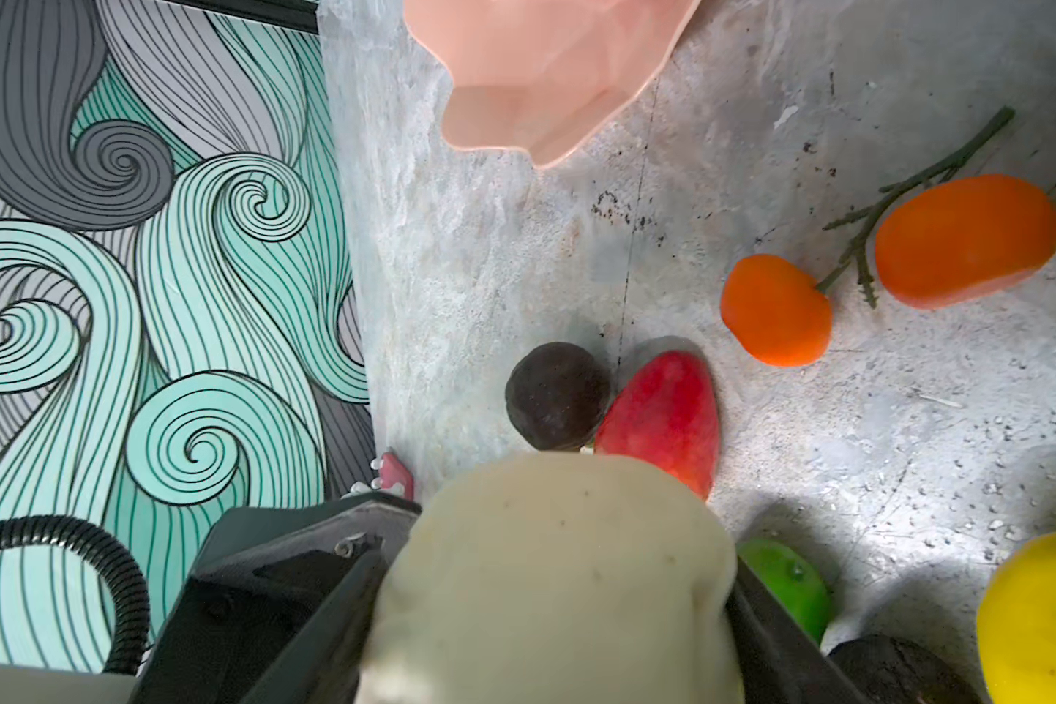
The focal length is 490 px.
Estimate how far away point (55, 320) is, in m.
0.52
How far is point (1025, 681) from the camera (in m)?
0.12
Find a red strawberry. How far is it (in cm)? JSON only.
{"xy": [660, 426], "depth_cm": 22.2}
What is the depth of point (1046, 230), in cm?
12.9
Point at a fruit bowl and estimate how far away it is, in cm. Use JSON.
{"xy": [552, 48], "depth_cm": 29.2}
